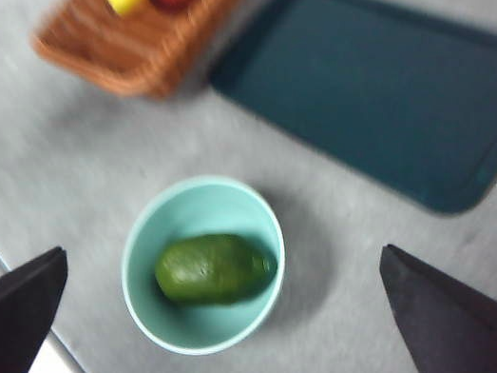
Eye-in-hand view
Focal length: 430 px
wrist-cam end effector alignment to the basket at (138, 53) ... Left 96 millimetres and up 5 millimetres
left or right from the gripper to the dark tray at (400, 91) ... Right
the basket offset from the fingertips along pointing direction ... 389 millimetres
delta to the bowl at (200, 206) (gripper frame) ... Left 19 millimetres, down 89 millimetres and forward 201 millimetres
